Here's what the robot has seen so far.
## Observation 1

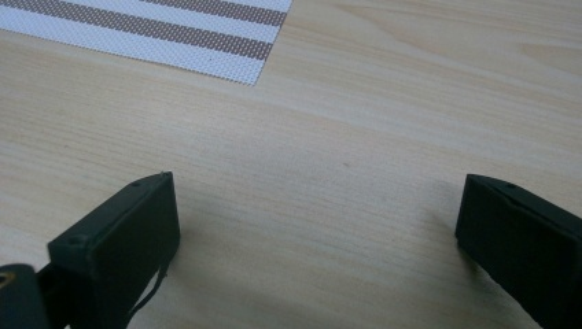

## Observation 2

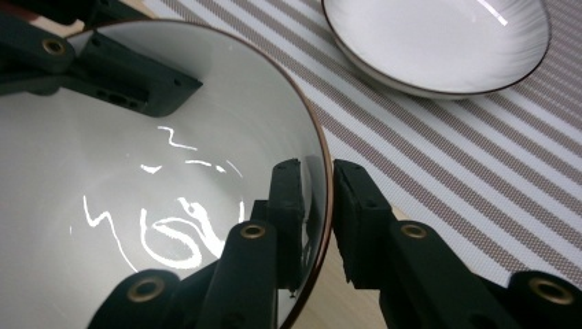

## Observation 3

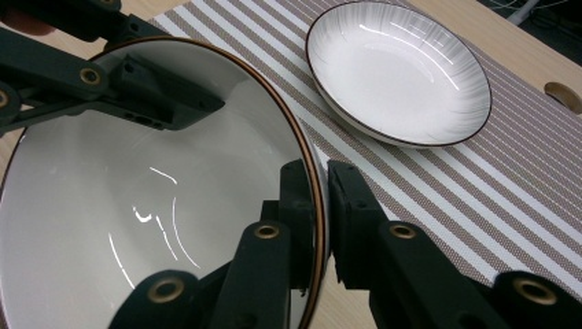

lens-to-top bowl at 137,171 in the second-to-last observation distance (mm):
143
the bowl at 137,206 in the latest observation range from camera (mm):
139
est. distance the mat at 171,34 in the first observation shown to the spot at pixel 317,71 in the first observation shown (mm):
72
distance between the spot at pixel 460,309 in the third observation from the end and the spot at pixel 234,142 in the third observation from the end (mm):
92
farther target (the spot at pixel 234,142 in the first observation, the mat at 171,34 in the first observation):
mat at 171,34 in the first observation
